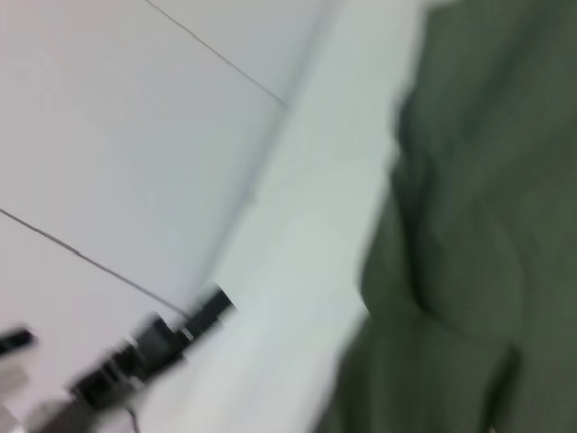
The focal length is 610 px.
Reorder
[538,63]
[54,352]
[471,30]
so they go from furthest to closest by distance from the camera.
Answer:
[54,352] > [471,30] > [538,63]

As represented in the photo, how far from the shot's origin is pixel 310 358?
1.720ft

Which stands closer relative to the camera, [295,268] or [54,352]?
[295,268]

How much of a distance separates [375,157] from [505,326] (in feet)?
1.00

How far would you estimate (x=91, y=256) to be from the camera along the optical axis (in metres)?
0.87

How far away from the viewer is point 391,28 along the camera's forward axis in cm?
78.6

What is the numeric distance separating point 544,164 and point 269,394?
30.9cm

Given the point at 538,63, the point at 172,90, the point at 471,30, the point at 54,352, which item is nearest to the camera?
the point at 538,63

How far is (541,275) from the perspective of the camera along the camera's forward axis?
347 millimetres

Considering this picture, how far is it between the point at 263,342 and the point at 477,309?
0.29m

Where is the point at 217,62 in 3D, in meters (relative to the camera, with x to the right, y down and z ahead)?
(-0.113, -0.247, 0.988)

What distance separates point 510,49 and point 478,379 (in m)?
0.29

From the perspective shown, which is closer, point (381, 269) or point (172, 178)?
point (381, 269)

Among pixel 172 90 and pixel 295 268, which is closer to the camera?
pixel 295 268

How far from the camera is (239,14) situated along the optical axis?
1.02 m

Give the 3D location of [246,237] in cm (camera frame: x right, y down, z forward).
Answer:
(-5.8, 3.0, 85.8)

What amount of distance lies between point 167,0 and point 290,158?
12.76 inches

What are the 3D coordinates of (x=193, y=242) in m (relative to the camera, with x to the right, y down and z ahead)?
(-0.145, 0.040, 0.936)

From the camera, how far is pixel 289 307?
2.018ft

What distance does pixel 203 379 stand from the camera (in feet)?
2.33

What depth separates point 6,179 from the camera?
0.83m

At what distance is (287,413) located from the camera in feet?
1.66

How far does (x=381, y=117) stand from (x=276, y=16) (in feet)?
1.51
